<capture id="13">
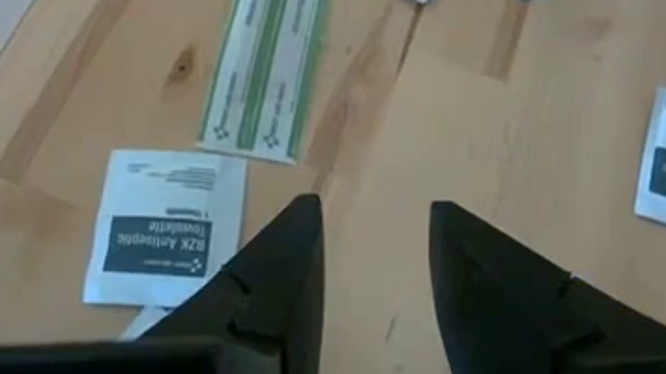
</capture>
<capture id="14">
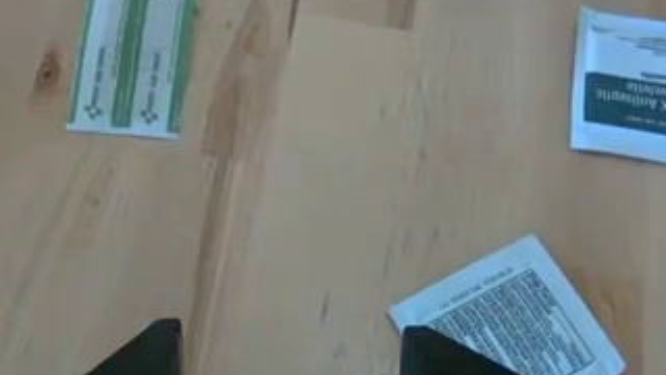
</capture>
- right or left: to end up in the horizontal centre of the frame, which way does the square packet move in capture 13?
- Right.
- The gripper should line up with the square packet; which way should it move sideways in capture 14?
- Right.
